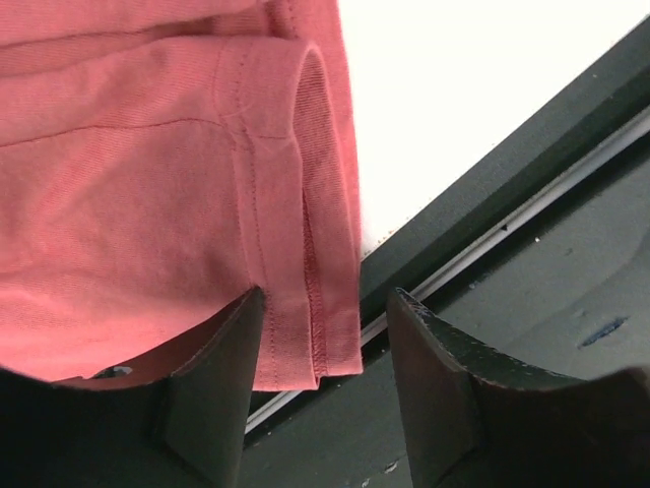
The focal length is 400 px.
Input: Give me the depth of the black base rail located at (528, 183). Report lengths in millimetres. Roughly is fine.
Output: 137 mm
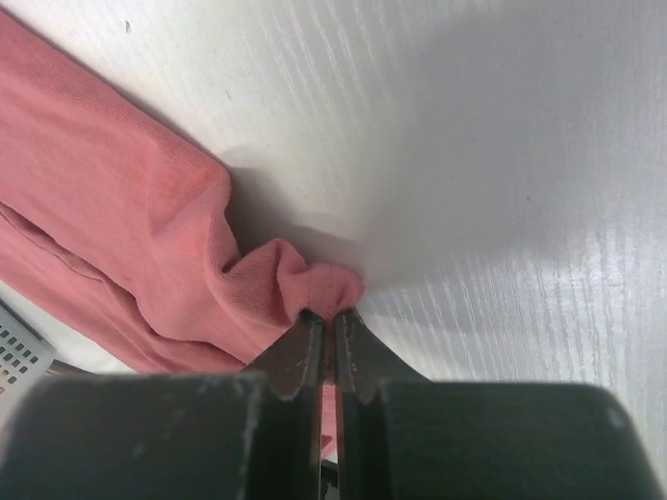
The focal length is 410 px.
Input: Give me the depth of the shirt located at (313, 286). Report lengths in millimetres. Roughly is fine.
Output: 132 mm
